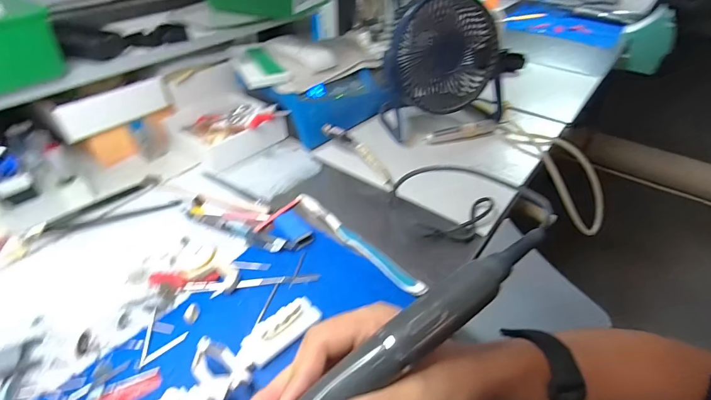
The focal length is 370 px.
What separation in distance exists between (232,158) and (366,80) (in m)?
0.246

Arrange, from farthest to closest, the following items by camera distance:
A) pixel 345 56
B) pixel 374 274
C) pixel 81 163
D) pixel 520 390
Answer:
pixel 345 56, pixel 81 163, pixel 374 274, pixel 520 390

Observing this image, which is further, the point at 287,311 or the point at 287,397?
the point at 287,311

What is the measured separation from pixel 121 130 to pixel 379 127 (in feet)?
1.199

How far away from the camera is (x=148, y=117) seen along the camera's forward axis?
50.5cm

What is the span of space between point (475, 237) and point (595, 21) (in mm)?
950

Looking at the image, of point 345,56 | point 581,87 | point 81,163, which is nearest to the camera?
point 81,163

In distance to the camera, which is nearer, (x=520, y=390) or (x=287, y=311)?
(x=520, y=390)

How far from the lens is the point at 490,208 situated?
42.1cm

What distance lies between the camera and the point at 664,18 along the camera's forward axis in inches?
33.44

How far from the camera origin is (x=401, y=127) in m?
0.527

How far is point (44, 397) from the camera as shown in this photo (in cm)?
26.9

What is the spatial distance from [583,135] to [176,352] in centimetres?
161.6

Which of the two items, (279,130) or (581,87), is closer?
(279,130)

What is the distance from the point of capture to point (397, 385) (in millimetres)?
193

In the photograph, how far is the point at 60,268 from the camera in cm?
37.0

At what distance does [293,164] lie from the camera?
0.505 m

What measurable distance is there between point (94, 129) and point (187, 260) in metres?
0.243

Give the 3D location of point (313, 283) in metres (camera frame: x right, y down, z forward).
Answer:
(-0.041, 0.080, 0.350)

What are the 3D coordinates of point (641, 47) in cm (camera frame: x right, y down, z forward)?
(69.0, -36.8, 88.5)

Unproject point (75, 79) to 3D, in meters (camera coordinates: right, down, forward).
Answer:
(-0.319, -0.137, 0.418)

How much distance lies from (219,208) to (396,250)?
0.206 m

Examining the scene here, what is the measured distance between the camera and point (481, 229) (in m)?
0.411
